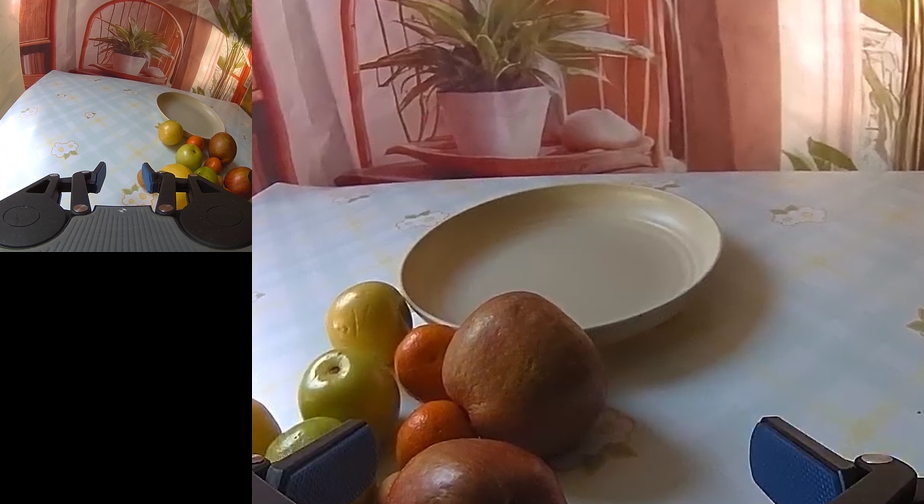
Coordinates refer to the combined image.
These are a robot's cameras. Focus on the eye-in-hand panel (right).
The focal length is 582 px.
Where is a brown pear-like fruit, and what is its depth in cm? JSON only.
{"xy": [523, 371], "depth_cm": 20.9}
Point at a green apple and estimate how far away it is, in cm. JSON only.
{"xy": [348, 385], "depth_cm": 23.5}
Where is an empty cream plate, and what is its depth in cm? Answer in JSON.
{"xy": [568, 257], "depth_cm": 38.2}
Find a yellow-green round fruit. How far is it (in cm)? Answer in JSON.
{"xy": [368, 321], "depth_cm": 28.5}
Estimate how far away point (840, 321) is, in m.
0.290
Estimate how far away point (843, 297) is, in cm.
30.9
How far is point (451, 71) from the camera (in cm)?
64.4
